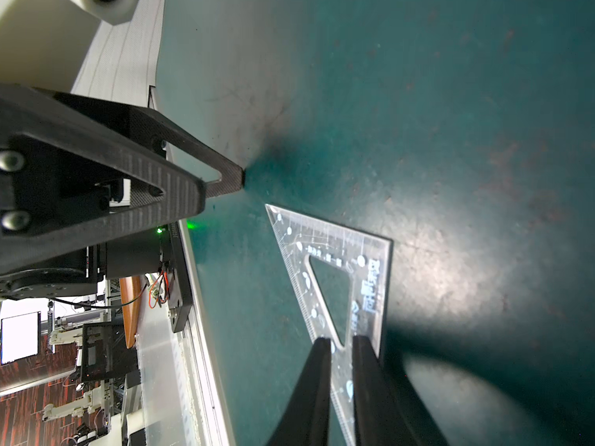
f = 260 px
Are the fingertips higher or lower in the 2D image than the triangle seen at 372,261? lower
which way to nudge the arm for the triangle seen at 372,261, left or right right
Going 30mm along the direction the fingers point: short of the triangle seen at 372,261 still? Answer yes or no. no
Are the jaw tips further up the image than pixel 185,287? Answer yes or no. no
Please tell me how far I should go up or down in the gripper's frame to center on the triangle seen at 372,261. up by 27mm
